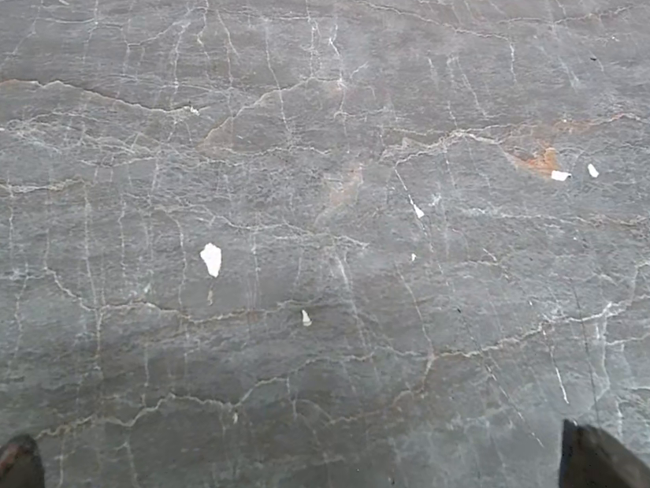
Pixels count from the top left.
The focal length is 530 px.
Operator: How far away does the spot at pixel <354, 179> sit from the point where this was shot? Use cm.
Robot: Estimated at 18.7 centimetres.
Operator: How far away does the spot at pixel <25, 294> sit from the point where this was shot? Use cm.
Robot: Estimated at 15.6 centimetres.
Operator: How far away does the spot at pixel <615, 214> sit from the point where this was shot? Use cm.
Robot: Estimated at 19.5 centimetres.
Operator: How far away does the spot at pixel <57, 43> sit from the point where this was shot? Use cm.
Robot: Estimated at 19.8 centimetres.
Operator: How far away does the spot at pixel <302, 106> sit from the point where this was shot? Use cm.
Robot: Estimated at 19.9 centimetres.
